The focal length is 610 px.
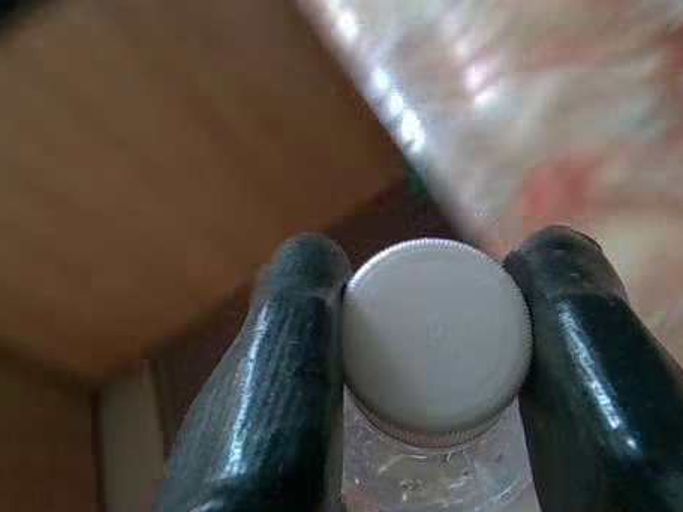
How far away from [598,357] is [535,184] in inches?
9.48

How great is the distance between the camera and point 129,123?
1.04 m

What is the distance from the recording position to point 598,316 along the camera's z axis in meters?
0.07

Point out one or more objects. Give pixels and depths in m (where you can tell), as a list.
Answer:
- white screw cap (436,334): 0.083 m
- clear plastic bottle (429,478)

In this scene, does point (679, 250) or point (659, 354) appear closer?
point (659, 354)

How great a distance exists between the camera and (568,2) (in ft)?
1.16

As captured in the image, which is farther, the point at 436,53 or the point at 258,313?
the point at 436,53

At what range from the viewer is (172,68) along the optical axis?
999mm

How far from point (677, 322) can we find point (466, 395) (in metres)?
0.19

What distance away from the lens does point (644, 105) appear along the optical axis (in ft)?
0.95

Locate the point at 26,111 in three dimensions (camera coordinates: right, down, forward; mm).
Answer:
(-495, -229, 980)

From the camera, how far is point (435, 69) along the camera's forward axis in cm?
37.8

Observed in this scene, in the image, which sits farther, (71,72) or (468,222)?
(71,72)

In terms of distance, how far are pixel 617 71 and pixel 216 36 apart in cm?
80.4

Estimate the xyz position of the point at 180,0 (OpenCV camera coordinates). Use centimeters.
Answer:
(-24.6, -39.4, 93.5)

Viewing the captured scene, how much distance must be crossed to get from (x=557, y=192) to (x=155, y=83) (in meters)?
0.87

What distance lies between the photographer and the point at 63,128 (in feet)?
3.33

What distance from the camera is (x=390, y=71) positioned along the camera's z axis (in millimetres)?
398
